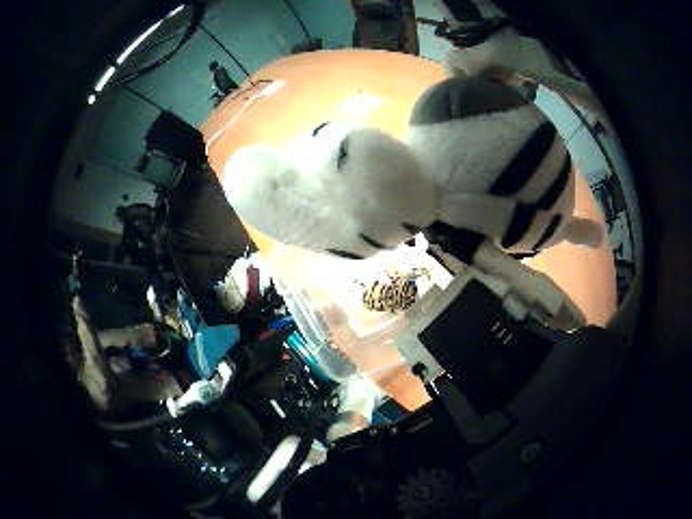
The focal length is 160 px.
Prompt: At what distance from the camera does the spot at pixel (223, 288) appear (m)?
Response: 1.07 m.

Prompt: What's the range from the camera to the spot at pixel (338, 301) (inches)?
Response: 17 in.

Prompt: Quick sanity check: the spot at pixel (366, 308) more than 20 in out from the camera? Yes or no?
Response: No.

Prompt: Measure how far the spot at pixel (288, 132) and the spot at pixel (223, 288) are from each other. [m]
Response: 1.16 m.

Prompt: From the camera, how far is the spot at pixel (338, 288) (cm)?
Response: 45 cm.

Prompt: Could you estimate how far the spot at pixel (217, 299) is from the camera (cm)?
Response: 107 cm.

